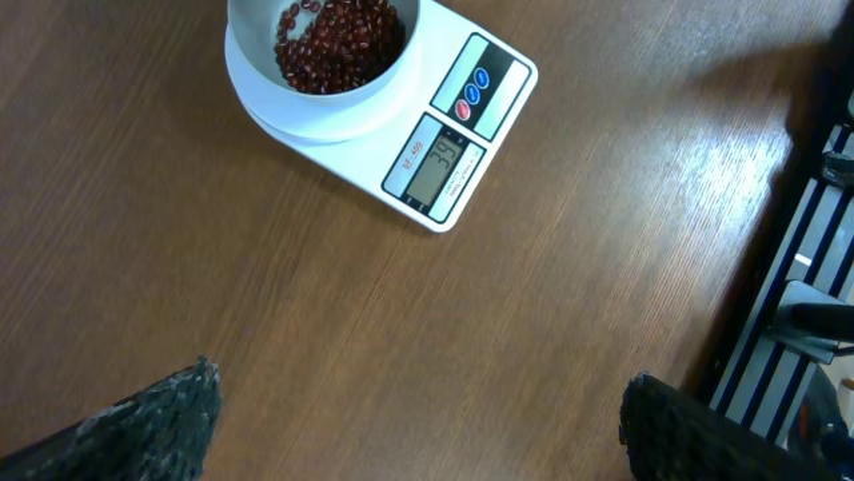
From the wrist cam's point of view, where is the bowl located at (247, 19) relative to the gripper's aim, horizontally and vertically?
Left: 11.9 cm / up: 7.9 cm
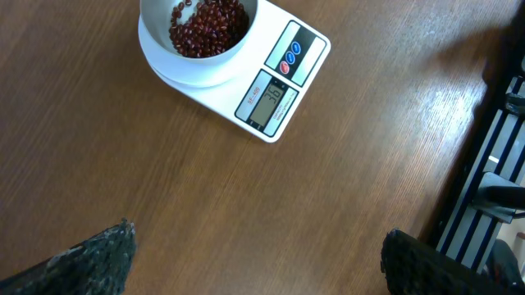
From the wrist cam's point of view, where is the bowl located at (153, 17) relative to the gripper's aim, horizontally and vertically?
Left: 11.9 cm / up: 7.3 cm
